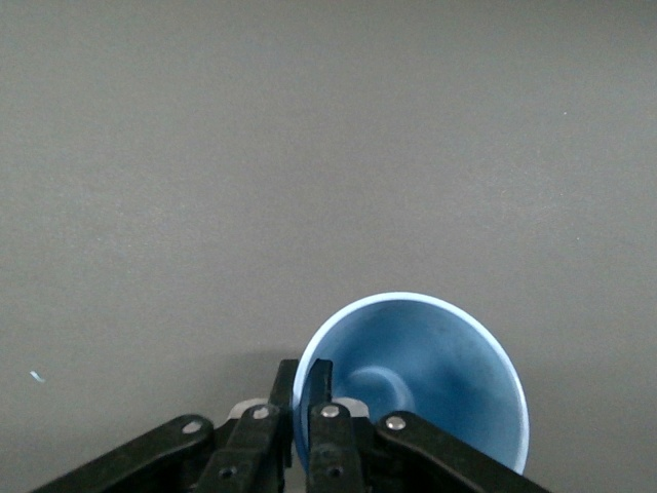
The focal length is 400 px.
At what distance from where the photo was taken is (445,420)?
7.10 inches

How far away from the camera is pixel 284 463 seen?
131 mm

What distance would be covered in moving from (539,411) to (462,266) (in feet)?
0.34

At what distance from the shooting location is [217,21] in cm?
25.7

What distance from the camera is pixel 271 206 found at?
0.805ft

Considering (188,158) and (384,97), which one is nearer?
(188,158)

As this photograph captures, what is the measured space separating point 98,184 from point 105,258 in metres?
0.04

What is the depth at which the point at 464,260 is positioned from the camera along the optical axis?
25.5 cm

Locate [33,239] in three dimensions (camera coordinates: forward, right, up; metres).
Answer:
(0.226, -0.171, 0.006)

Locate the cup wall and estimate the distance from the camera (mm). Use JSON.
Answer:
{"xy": [412, 380], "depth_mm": 201}

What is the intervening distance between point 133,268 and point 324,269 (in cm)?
11.2

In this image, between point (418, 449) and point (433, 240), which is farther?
point (433, 240)

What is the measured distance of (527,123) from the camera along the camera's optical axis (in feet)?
0.90

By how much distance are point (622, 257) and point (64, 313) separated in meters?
0.35

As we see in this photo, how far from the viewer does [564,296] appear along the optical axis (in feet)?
0.85

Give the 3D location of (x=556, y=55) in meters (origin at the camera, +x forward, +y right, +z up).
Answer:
(0.284, 0.162, 0.141)

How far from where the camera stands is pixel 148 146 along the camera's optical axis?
24.1 cm

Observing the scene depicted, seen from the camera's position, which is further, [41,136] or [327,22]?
[327,22]
